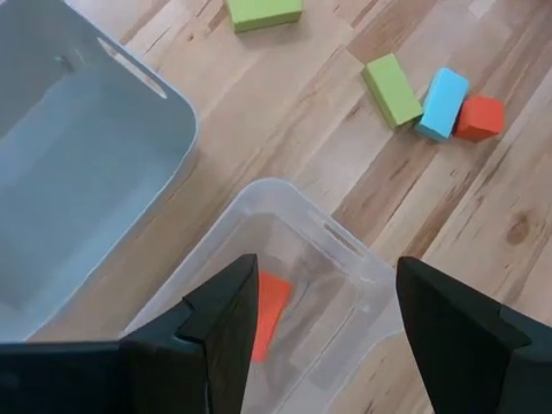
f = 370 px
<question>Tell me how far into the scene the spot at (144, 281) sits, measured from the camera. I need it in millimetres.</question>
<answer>303 millimeters</answer>
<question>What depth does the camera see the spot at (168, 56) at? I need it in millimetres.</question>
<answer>321 millimeters</answer>
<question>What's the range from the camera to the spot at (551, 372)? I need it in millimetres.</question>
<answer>46 millimeters</answer>
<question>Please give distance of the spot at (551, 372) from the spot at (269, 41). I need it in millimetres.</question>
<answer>334 millimeters</answer>
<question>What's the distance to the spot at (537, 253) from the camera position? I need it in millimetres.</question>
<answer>337 millimeters</answer>
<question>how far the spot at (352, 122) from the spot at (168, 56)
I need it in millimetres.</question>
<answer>167 millimeters</answer>
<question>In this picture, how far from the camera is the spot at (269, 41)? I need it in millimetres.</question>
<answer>331 millimeters</answer>
